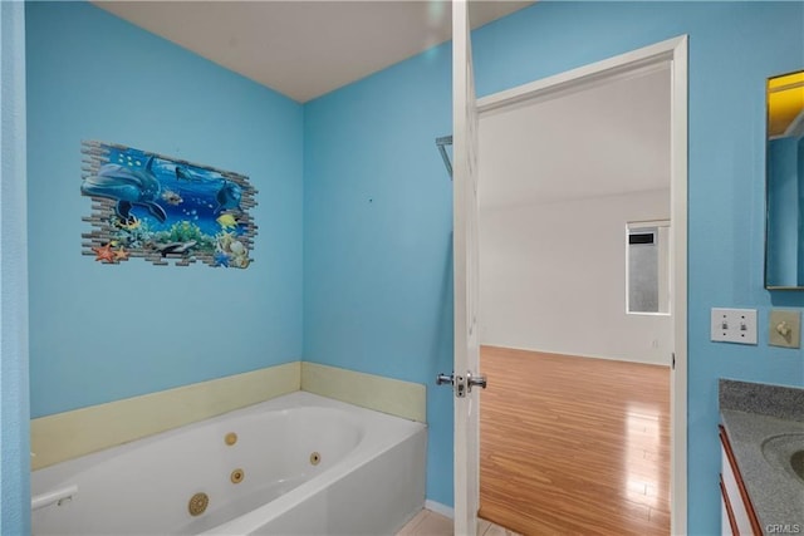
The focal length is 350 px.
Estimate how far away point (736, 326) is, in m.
1.17
